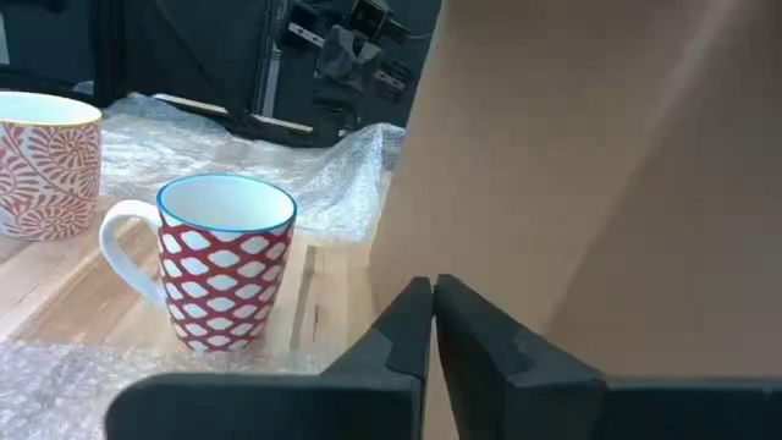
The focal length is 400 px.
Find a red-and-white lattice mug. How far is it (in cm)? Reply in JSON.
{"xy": [226, 264], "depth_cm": 22.9}
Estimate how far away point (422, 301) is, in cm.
8.6
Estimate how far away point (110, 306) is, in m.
0.28
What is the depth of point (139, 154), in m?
0.53
